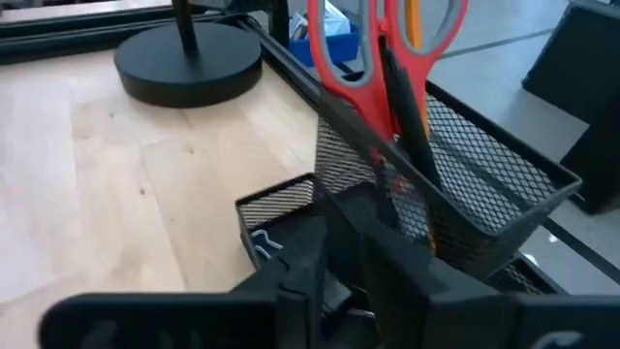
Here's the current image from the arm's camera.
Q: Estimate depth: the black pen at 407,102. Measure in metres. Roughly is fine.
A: approximately 0.13 m
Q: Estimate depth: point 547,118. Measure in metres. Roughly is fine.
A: approximately 1.86 m
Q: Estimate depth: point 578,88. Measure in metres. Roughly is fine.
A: approximately 1.82 m
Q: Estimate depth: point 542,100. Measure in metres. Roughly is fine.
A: approximately 2.01 m
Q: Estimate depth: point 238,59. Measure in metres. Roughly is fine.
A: approximately 0.32 m
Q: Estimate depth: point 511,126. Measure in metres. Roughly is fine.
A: approximately 1.78 m
